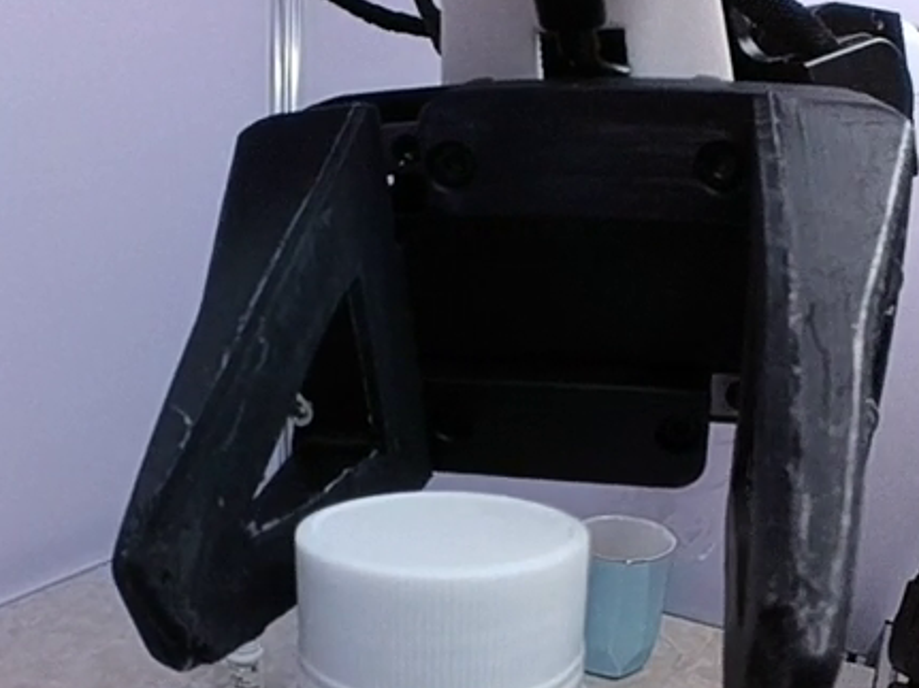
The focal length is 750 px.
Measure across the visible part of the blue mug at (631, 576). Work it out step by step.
Physical size ~ 12.1 cm
Edge pixels: (631, 518), (631, 672)
Apparent size = 672 - 518 = 154 px
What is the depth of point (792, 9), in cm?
16.8
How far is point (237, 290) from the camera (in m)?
0.086
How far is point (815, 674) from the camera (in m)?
0.047
